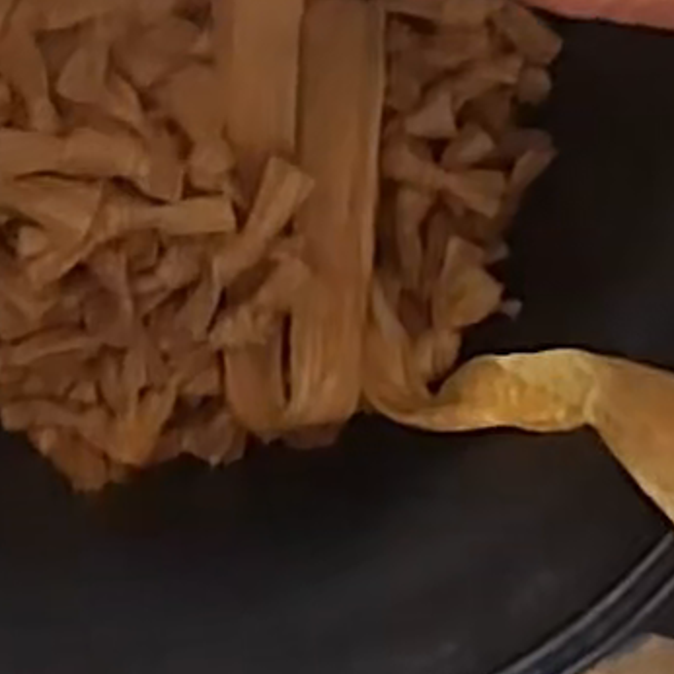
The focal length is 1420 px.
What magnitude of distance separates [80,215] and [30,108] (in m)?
0.04

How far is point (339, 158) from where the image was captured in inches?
20.99

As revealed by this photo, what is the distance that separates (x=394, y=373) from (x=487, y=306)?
43 mm

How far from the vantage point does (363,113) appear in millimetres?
533

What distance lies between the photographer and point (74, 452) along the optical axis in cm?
56.0

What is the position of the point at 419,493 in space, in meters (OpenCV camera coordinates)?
(0.028, 0.054, 0.508)

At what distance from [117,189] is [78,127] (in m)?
0.03

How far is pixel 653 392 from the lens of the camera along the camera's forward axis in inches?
15.55

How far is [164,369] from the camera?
0.55m

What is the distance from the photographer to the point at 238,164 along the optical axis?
0.52 meters

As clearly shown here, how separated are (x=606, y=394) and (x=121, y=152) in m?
0.19

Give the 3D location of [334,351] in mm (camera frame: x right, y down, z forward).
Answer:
(-1, 5, 526)

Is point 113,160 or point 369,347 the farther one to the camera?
point 369,347

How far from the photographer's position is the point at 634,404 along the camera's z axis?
0.40 meters

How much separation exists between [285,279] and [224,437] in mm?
92

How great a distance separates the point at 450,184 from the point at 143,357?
0.14 metres

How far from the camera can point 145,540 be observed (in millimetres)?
561

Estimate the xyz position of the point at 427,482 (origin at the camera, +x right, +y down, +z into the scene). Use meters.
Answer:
(0.031, 0.050, 0.509)

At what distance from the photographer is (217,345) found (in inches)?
21.19

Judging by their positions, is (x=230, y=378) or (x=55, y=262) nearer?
(x=55, y=262)
